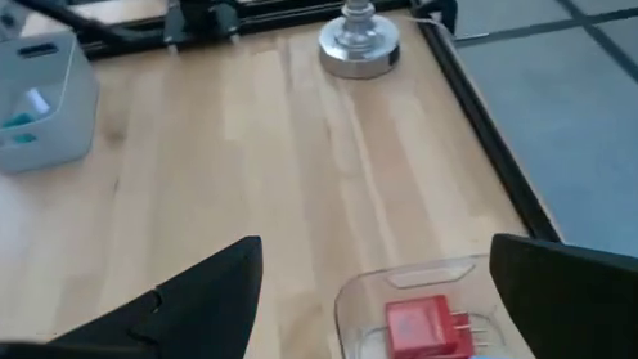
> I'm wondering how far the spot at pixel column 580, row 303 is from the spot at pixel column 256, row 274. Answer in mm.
The Euclidean distance from the spot at pixel column 256, row 274 to the spot at pixel column 580, row 303 measures 70 mm.
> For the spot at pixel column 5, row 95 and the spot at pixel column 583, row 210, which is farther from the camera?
Comparing how far the spot at pixel column 5, row 95 and the spot at pixel column 583, row 210 are from the camera, the farther is the spot at pixel column 583, row 210.
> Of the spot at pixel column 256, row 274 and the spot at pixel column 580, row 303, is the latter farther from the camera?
No.
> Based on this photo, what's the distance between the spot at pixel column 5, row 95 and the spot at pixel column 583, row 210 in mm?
Going straight from the spot at pixel column 5, row 95 to the spot at pixel column 583, row 210 covers 1588 mm.
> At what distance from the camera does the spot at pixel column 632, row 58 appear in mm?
In this image, the depth of the spot at pixel column 632, row 58 is roughly 1804 mm.
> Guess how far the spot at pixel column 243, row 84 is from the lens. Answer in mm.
The photo places the spot at pixel column 243, row 84 at a depth of 655 mm.
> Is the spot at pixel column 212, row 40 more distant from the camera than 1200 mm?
No.
